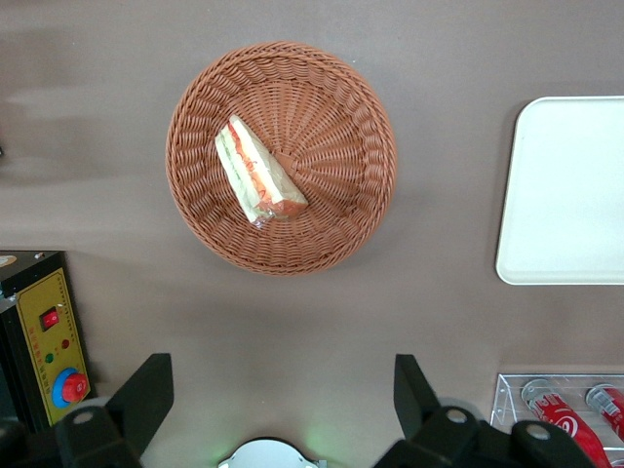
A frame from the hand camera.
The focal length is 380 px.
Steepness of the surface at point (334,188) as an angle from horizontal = 5°
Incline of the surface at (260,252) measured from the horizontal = 51°
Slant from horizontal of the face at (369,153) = 46°
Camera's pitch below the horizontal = 73°
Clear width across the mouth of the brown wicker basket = 27.3cm
